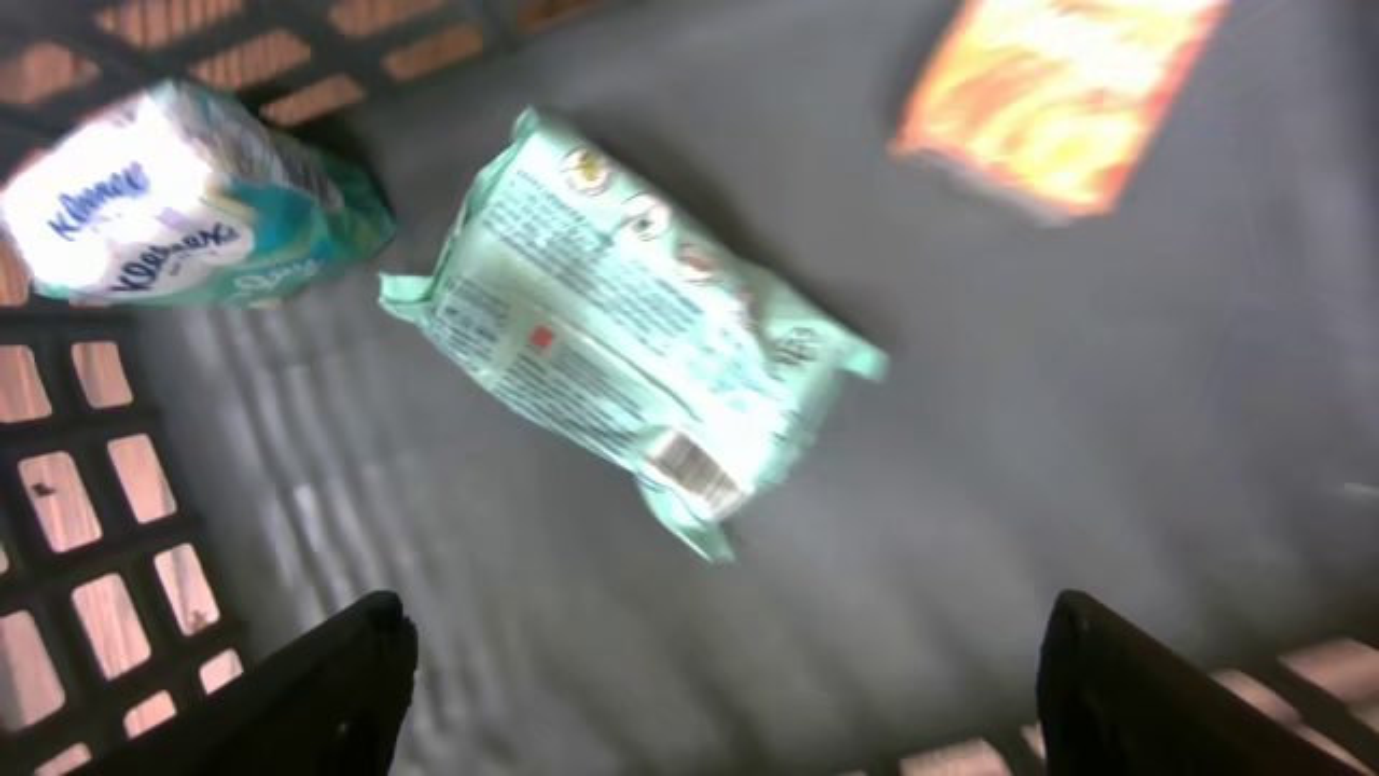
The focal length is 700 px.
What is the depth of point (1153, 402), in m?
0.208
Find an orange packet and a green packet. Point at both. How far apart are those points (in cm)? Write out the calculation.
Orange packet: pixel (1056, 74), depth ≈ 18.0 cm
Green packet: pixel (649, 345), depth ≈ 19.6 cm
Gap in the image plane ≈ 12.8 cm
Depth gap = 19.6 − 18.0 = 1.6 cm
Distance = √(gap in the image plane² + depth gap²) = √(12.8² + 1.6²) = 12.9 cm
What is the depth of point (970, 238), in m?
0.209
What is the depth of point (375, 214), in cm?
21.1
